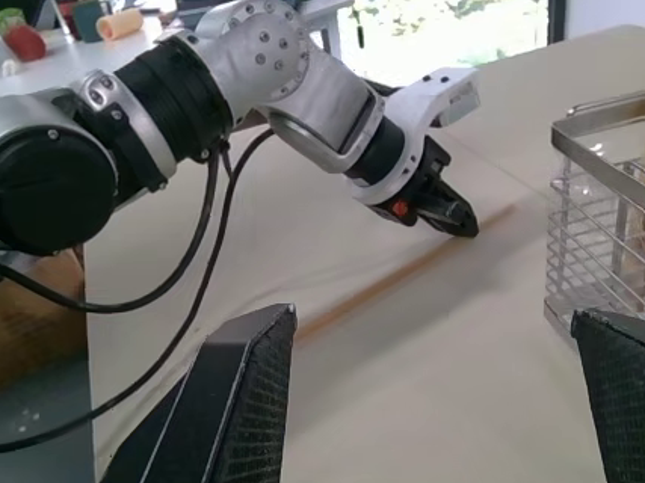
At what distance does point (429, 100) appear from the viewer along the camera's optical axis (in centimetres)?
42.3

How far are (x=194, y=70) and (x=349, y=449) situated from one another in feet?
0.740

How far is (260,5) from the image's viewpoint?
0.353m

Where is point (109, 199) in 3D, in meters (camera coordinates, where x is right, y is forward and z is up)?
(-0.106, 0.304, 0.020)

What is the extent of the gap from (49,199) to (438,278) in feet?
0.880

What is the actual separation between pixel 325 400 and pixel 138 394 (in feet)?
0.418

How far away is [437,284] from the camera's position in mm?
436

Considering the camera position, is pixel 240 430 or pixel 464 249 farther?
pixel 464 249

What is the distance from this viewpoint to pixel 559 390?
1.085ft

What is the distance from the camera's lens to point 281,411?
0.283 ft

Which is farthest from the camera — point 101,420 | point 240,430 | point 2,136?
point 101,420

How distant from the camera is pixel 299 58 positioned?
1.189 ft

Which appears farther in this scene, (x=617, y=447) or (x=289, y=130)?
(x=289, y=130)

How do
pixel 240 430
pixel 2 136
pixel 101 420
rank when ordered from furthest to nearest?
pixel 101 420 > pixel 2 136 > pixel 240 430

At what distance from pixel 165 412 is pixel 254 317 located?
0.027m

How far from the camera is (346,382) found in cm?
37.1

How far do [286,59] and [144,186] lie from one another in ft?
0.360

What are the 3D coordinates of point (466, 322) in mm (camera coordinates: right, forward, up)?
(96, 395, -54)

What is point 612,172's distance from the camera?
27.5 cm

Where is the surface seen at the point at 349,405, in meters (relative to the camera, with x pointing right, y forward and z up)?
(0.016, 0.354, -0.099)

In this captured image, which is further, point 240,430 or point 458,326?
point 458,326

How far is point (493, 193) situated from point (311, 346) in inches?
9.13

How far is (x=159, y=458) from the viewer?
0.201 ft
